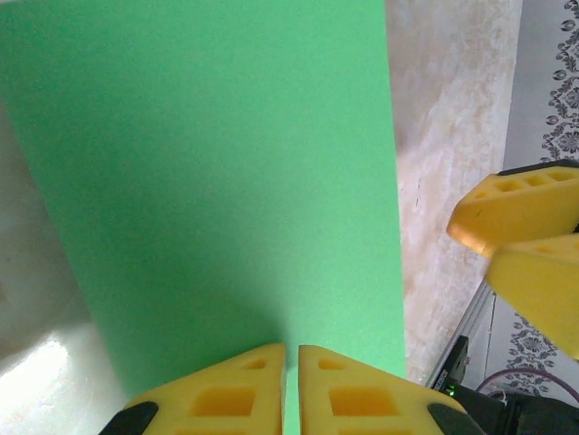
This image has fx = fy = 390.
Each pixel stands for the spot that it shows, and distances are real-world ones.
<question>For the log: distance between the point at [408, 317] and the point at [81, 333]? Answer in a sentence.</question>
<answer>Between the point at [408, 317] and the point at [81, 333], the distance is 10.4 in.</answer>
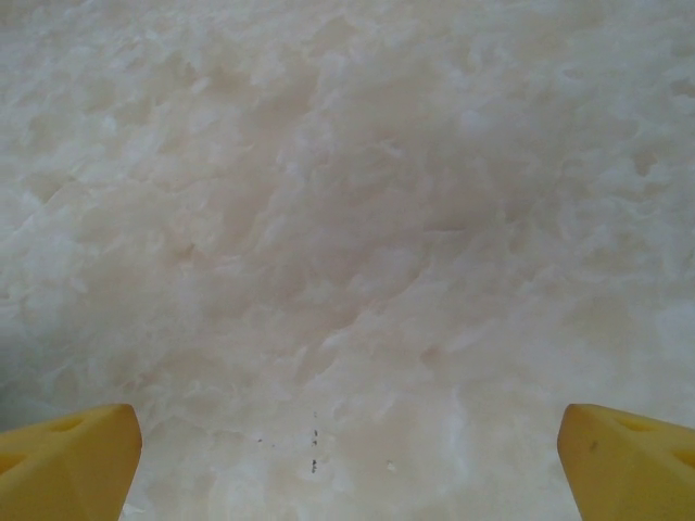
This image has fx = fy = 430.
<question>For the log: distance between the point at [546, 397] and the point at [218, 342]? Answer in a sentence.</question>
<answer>Between the point at [546, 397] and the point at [218, 342], the distance is 7.1 in.</answer>
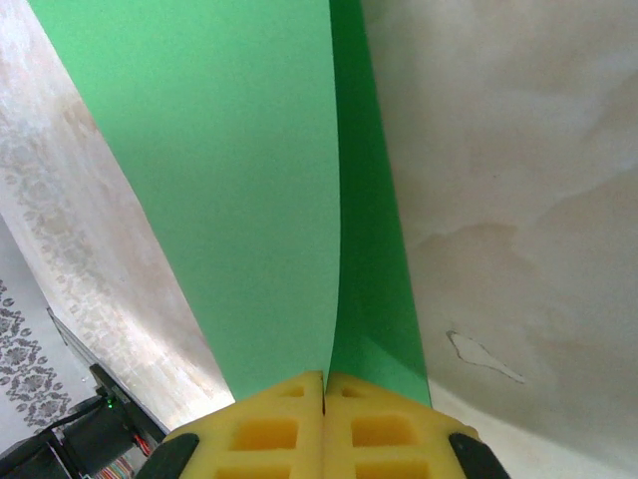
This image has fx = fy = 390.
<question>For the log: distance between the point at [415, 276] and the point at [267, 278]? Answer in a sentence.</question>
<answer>Between the point at [415, 276] and the point at [267, 278], the distance is 2.1 in.</answer>
